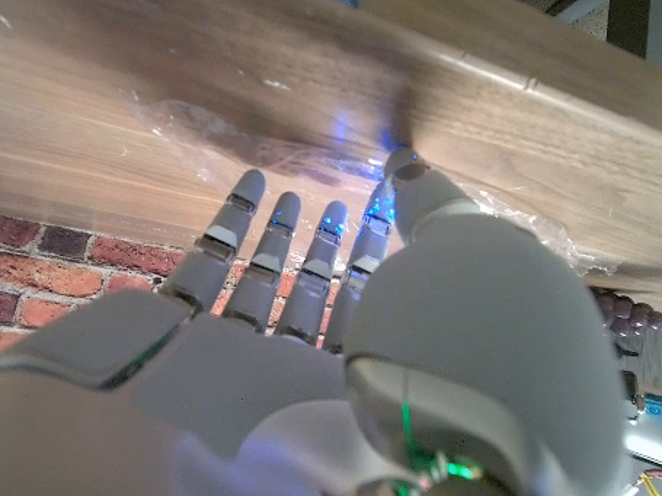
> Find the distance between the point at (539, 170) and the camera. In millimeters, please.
About 146 mm
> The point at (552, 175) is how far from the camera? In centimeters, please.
About 14.8 cm
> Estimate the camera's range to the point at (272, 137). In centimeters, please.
About 14.9 cm
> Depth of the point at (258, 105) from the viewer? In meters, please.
About 0.126 m
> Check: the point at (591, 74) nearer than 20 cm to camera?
Yes
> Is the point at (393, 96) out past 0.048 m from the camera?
Yes
